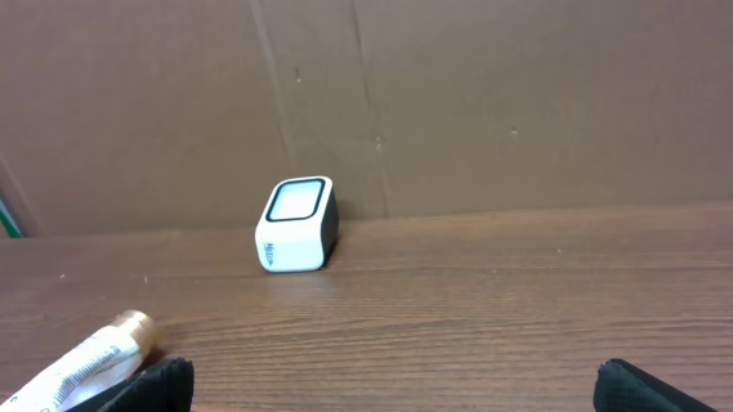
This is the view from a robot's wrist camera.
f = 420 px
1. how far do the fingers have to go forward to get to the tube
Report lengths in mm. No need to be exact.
210 millimeters
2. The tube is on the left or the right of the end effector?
Left
